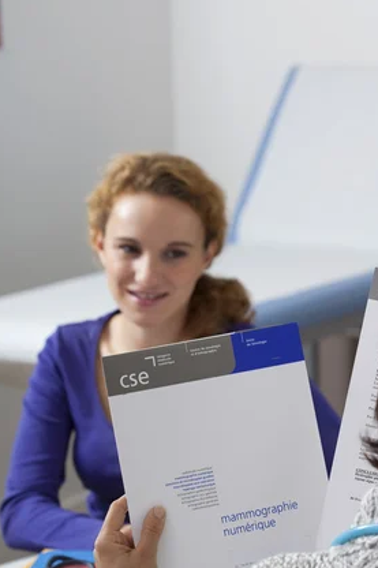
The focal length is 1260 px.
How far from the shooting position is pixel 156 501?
4.13 feet

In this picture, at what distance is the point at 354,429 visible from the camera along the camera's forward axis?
1.34 meters

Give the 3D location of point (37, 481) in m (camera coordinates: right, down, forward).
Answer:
(-0.24, 0.32, 2.02)

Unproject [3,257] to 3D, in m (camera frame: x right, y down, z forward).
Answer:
(-0.50, -0.07, 3.42)

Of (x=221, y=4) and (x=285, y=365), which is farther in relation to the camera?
(x=221, y=4)

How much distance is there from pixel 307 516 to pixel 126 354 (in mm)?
269

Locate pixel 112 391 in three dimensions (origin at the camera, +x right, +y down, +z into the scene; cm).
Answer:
(-8, 11, 124)

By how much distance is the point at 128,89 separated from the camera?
152 inches

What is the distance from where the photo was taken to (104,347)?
2128 mm

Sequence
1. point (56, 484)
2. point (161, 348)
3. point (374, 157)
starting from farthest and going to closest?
point (374, 157)
point (56, 484)
point (161, 348)

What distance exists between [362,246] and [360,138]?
31 centimetres

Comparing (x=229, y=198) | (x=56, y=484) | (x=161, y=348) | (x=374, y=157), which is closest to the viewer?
(x=161, y=348)

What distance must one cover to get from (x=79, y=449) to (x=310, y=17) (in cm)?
205

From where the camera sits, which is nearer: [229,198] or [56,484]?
[56,484]

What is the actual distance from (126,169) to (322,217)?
130cm

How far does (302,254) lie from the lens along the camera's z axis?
3259 mm

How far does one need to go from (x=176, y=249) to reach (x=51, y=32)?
63.3 inches

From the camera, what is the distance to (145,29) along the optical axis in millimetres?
3911

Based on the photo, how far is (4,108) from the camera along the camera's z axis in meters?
3.39

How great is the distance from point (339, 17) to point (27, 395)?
199cm

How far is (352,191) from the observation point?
3341mm

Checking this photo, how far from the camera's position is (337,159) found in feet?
11.1

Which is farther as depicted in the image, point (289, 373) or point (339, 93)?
point (339, 93)
